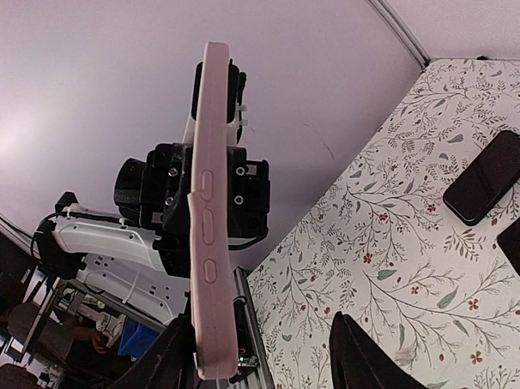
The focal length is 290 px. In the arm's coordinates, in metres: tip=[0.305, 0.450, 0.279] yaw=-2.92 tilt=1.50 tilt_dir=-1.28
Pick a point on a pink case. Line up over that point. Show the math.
Pink case: pixel (212, 281)
Spot straight below the gripper: (262, 331)
Offset right in the image ≈ 0.006 m (as if seen from straight overhead; perspective puts the point's pixel left of the landing spot)
Offset up in the image ≈ 0.005 m
Image right, in the arm's axes = (cos(yaw), sin(yaw)) = (cos(-2.92), sin(-2.92)) = (-0.976, -0.220)
Image up, in the arm's axes = (-sin(yaw), cos(yaw)) = (0.220, -0.976)
Move = offset right × image right + offset up × image up = 0.006 × (-0.976, -0.220) + 0.005 × (0.220, -0.976) = (-0.005, -0.006) m
New position = tip + move = (0.305, 0.450) + (-0.005, -0.006) = (0.300, 0.444) m
Distance to move = √((-0.005)² + (-0.006)²) = 0.008 m
Already lined up (within 0.02 m)? 0.008 < 0.02, so yes
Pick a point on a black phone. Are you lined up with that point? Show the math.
Black phone: pixel (498, 166)
Spot straight below the gripper: (262, 331)
Offset right in the image ≈ 0.182 m
Offset up in the image ≈ 0.211 m
Image right, in the arm's axes = (cos(yaw), sin(yaw)) = (cos(-2.92), sin(-2.92)) = (-0.976, -0.220)
Image up, in the arm's axes = (-sin(yaw), cos(yaw)) = (0.220, -0.976)
Move = offset right × image right + offset up × image up = 0.182 × (-0.976, -0.220) + 0.211 × (0.220, -0.976) = (-0.131, -0.246) m
New position = tip + move = (0.305, 0.450) + (-0.131, -0.246) = (0.174, 0.204) m
Distance to move = √((-0.131)² + (-0.246)²) = 0.279 m
Lined up (within 0.02 m)? 0.279 ≥ 0.02, so no
